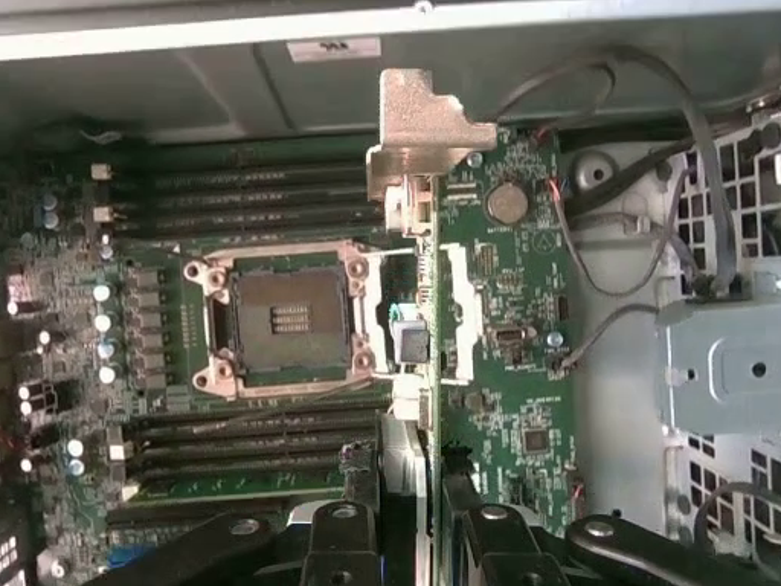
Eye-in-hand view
Depth estimate for the CPU socket near (x=292, y=328), please. Use centimeters. Leave out the unit. Answer: 30.4
how wide the CPU socket near (x=292, y=328) is? Use centimeters. Leave out the unit. Answer: 8.4
